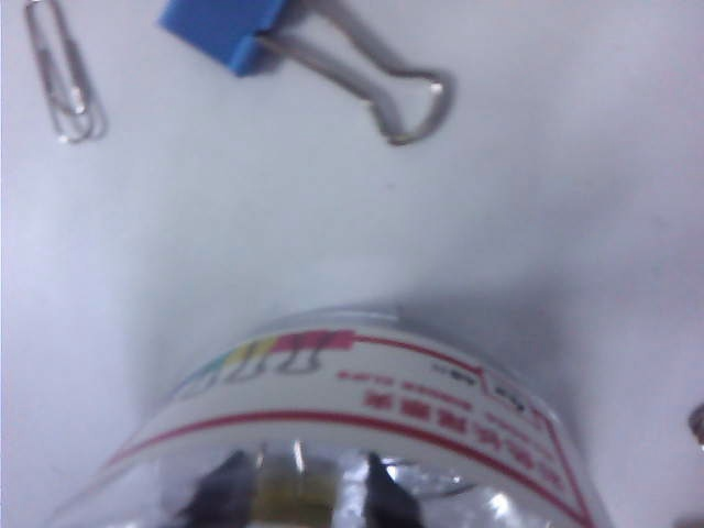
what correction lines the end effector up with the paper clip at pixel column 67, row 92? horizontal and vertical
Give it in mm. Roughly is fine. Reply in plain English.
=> 49mm to the left and 58mm up.
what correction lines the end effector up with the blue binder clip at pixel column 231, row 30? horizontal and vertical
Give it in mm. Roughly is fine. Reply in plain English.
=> 13mm to the left and 71mm up.
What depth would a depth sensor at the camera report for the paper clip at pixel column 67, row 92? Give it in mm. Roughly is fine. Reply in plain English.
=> 99mm, roughly.
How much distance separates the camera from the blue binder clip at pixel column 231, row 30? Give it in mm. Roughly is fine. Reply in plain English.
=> Depth: 86mm.
